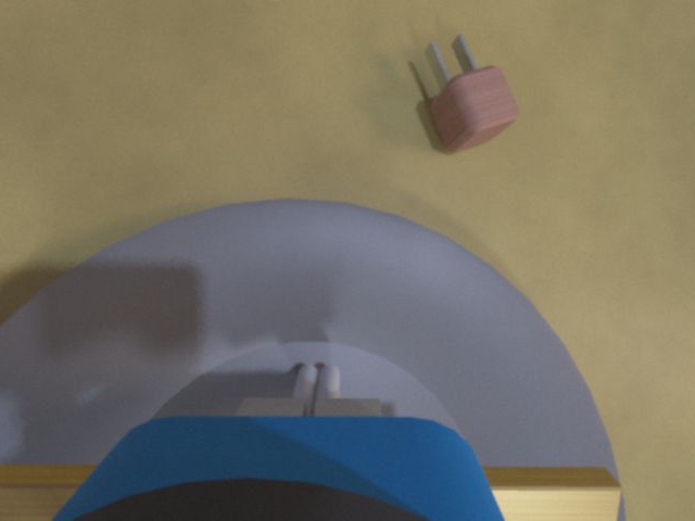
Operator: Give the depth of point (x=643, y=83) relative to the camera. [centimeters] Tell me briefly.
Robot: Somewhere near 19.8 cm.
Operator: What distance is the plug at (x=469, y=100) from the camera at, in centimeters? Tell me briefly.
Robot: Looks like 14.7 cm.
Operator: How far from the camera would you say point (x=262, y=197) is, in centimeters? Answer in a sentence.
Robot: The depth is 14.9 cm.
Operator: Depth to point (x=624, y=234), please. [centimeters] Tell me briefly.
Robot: Somewhere near 18.2 cm.
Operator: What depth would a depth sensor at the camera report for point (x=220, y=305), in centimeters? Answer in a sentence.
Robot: The depth is 13.0 cm.
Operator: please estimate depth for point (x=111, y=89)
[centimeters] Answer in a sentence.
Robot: The depth is 14.3 cm.
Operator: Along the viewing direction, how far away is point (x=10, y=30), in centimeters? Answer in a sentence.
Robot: It's about 13.9 cm away.
